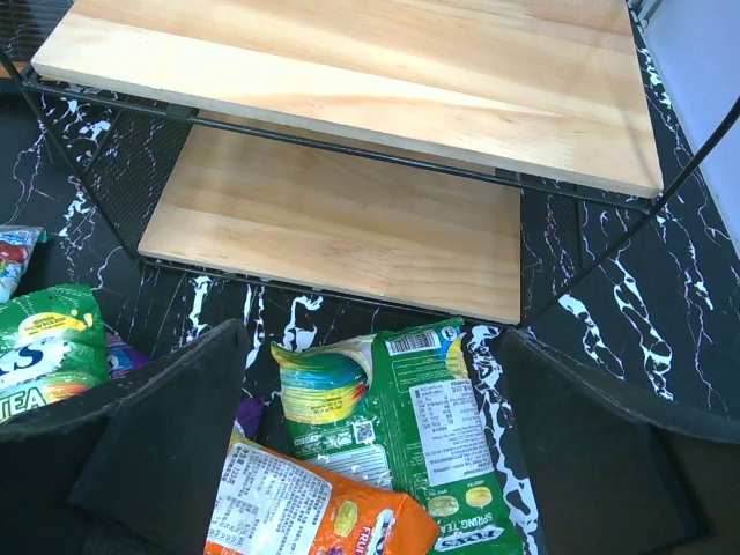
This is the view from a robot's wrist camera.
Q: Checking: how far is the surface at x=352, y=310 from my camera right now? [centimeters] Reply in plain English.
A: The surface at x=352, y=310 has a depth from the camera of 34.0cm.
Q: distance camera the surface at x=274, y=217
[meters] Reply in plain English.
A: The camera sees the surface at x=274, y=217 at a depth of 0.349m.
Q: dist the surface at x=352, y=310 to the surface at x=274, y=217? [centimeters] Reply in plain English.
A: A straight line from the surface at x=352, y=310 to the surface at x=274, y=217 would be 9.3cm long.
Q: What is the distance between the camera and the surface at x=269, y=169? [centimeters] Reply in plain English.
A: The estimated depth of the surface at x=269, y=169 from the camera is 36.8cm.
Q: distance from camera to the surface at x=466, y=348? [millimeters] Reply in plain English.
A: The surface at x=466, y=348 lies at roughly 339mm from the camera.
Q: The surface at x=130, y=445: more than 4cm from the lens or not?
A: Yes.
